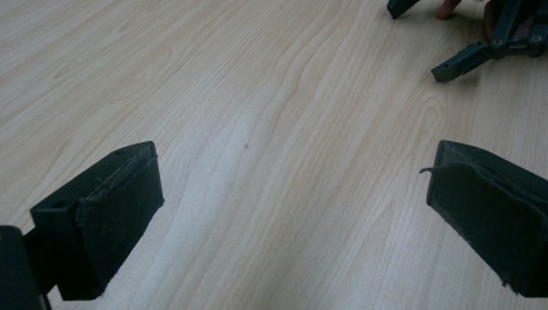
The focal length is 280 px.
Range to point (487,110)? (Unit: inches) Roughly is fine.
Answer:
10
Range to point (313,266)? (Unit: inches) Roughly is fine.
Answer:
7
Range to point (477,257)? (Unit: inches) Roughly is fine.
Answer:
7
Range to point (167,215)? (Unit: inches) Roughly is fine.
Answer:
7
Range to point (120,94)? (Unit: inches) Roughly is fine.
Answer:
9
Range to point (52,190)? (Unit: inches) Roughly is fine.
Answer:
8
What's the depth to point (469,178)? (Unit: inches) Roughly is fine.
Answer:
3
How far does point (313,266) sit from point (477,257)? (Unit: inches) Roughly is fine.
Answer:
4
